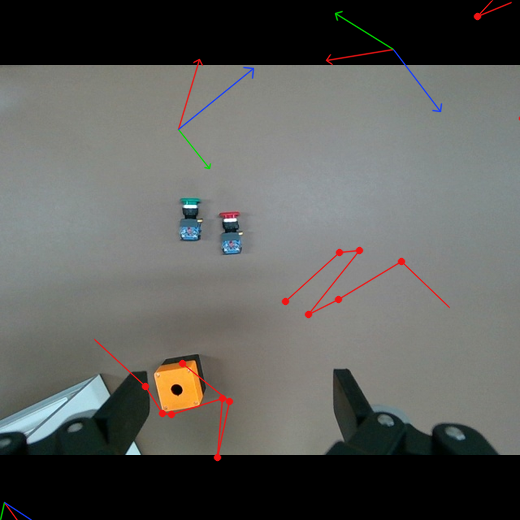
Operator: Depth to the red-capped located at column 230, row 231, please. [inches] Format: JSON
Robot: {"answer_in": 23.3}
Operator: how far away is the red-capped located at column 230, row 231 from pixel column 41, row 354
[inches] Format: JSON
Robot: {"answer_in": 18.6}
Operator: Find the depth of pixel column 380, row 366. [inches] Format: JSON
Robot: {"answer_in": 24.9}
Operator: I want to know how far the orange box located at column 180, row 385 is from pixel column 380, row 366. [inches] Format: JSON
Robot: {"answer_in": 15.6}
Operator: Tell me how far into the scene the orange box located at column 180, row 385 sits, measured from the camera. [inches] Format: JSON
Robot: {"answer_in": 23.2}
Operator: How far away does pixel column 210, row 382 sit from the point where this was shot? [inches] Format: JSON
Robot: {"answer_in": 25.4}
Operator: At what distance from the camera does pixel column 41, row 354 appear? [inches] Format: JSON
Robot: {"answer_in": 25.4}
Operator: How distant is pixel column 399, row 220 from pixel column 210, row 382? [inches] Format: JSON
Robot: {"answer_in": 19.5}
